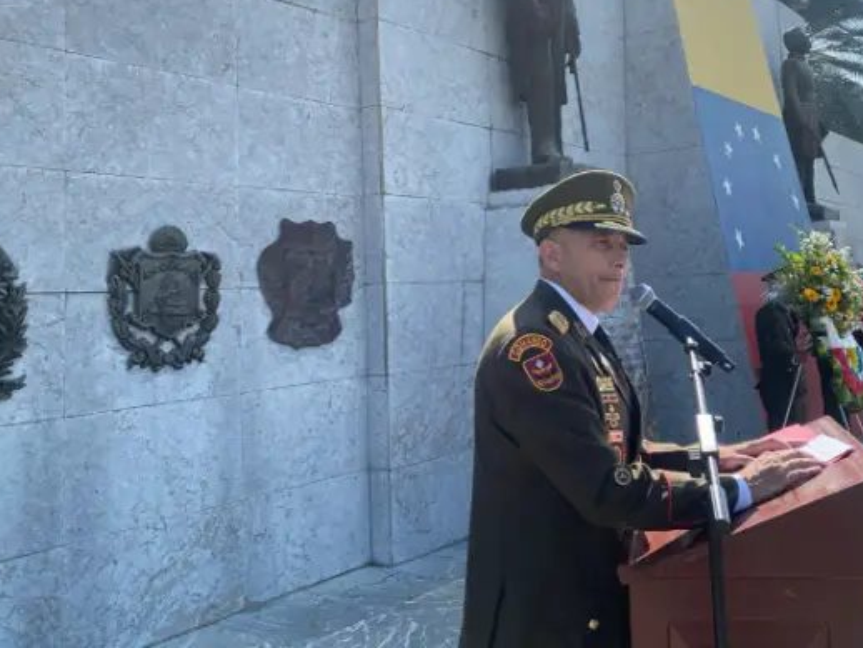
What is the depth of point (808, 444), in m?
1.991
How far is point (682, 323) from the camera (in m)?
2.418
